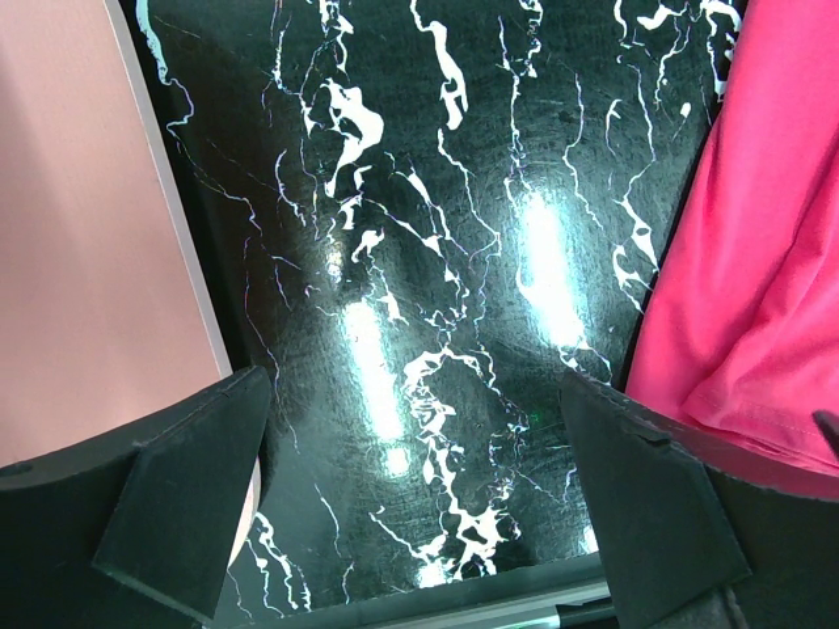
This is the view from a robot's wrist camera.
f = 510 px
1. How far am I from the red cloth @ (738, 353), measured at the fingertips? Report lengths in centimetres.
roughly 22.1 cm
